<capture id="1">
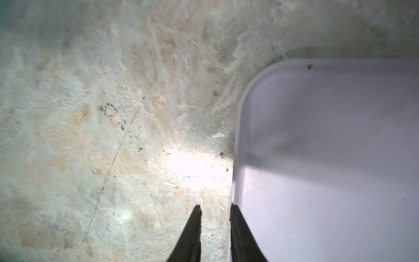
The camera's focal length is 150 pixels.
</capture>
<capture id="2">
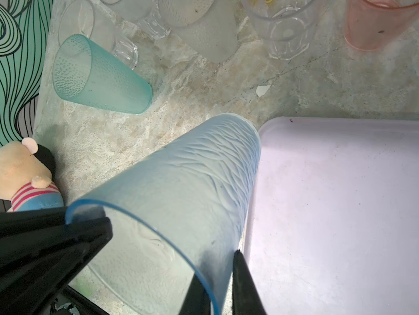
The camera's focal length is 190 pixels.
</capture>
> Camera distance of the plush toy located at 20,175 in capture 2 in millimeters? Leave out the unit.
373
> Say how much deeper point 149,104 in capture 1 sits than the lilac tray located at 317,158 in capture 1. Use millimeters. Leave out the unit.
20
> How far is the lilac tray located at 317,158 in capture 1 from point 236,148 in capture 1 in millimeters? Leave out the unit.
62
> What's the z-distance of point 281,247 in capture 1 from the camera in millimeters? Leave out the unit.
135
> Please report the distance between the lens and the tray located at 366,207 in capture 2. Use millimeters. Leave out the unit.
198
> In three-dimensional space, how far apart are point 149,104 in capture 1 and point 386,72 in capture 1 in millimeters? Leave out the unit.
171
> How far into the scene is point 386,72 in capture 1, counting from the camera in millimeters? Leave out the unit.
92
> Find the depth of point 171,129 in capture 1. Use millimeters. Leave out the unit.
133
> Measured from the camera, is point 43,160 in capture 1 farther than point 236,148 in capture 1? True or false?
true
